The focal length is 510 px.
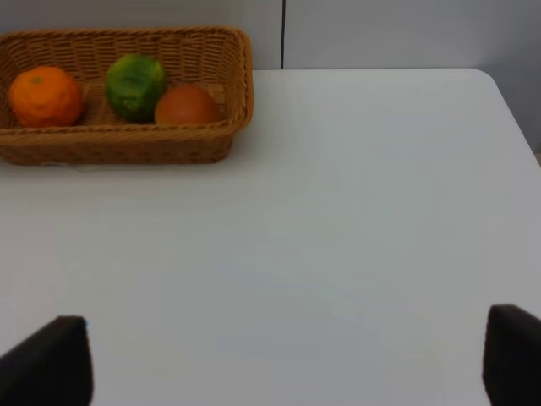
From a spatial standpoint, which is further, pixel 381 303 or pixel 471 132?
pixel 471 132

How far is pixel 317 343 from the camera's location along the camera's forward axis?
16.12 inches

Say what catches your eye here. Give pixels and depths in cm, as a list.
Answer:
- light tan basket (128,146): 51.7 cm
- peach (187,105): 53.2 cm
- green fruit (136,85): 54.3 cm
- tangerine (45,95): 53.3 cm

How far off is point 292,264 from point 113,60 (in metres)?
0.356

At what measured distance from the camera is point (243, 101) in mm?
528

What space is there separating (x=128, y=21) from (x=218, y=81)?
13.0 centimetres

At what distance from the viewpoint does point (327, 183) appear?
1.765 ft

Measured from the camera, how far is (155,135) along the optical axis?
19.20 inches

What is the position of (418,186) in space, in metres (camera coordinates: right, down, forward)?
(0.156, -0.021, 0.535)

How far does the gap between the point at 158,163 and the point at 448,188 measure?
309 millimetres

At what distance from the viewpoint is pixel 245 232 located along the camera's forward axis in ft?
1.610

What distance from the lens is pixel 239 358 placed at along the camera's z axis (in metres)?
0.401

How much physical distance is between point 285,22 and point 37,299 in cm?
42.7

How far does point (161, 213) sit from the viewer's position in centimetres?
50.8

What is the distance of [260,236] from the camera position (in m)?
0.487

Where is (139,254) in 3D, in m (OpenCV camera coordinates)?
(-0.119, 0.044, 0.473)

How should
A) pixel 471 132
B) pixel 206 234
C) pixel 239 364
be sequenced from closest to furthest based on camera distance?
pixel 239 364 → pixel 206 234 → pixel 471 132

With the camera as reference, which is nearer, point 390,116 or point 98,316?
point 98,316
